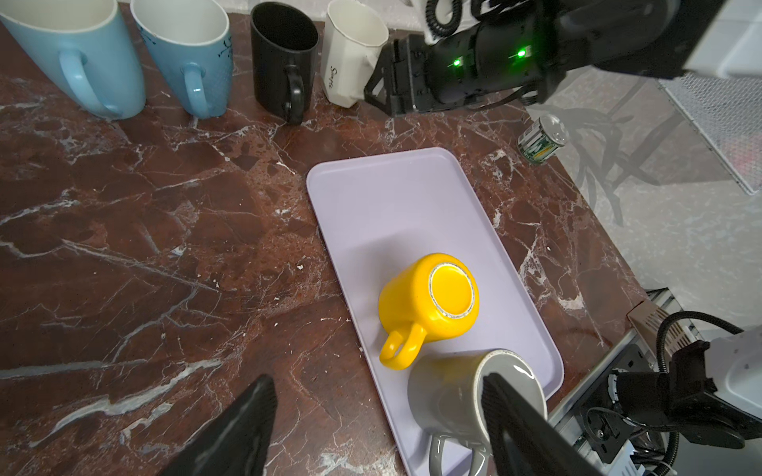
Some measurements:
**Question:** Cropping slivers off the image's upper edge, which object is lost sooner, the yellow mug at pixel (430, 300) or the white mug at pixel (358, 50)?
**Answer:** The white mug.

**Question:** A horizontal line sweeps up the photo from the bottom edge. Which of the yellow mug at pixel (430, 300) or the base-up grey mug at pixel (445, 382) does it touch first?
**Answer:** The base-up grey mug.

